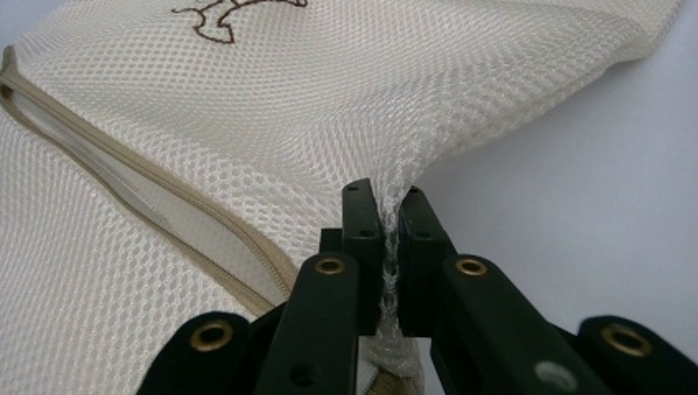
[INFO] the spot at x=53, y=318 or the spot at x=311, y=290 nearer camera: the spot at x=311, y=290
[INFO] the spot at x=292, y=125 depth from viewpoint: 0.181 m
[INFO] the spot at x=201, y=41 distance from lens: 0.209 m
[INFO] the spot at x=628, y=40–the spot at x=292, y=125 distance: 0.155 m
